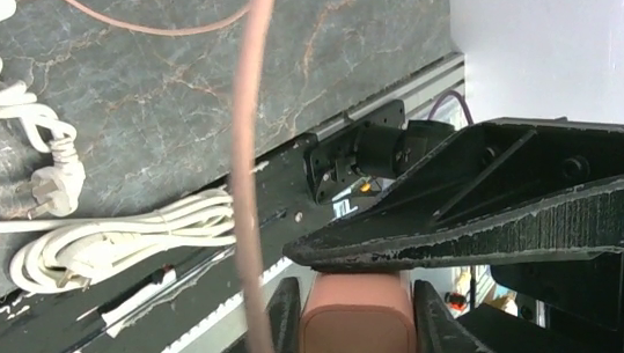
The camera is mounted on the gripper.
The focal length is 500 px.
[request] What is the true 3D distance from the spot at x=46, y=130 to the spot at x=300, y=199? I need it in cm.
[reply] around 27.3 cm
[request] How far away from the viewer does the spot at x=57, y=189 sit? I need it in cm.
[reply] around 34.2 cm
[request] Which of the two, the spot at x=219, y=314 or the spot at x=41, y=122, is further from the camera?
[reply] the spot at x=219, y=314
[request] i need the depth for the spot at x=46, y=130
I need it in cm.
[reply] around 34.4 cm
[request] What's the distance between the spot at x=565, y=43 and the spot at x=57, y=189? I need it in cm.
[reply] around 66.6 cm
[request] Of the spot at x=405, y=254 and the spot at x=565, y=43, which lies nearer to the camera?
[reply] the spot at x=405, y=254
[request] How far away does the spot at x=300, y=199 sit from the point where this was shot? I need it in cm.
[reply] around 56.1 cm
